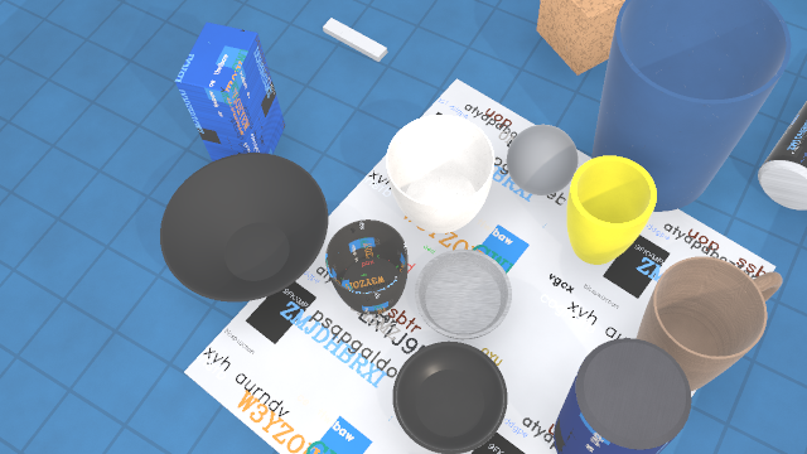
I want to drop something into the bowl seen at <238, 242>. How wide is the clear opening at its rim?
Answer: 5 inches
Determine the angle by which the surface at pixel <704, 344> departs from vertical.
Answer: 90°
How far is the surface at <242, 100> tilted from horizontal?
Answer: 90°
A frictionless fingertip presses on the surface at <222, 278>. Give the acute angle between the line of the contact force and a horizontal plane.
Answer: 42°
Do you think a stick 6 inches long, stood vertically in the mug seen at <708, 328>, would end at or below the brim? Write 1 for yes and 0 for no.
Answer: 0
